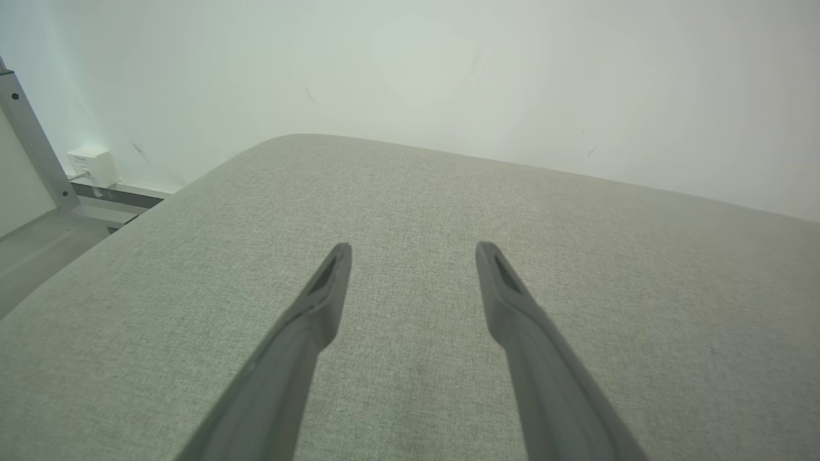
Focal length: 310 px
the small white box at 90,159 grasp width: 0.092 m.
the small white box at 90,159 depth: 0.708 m.
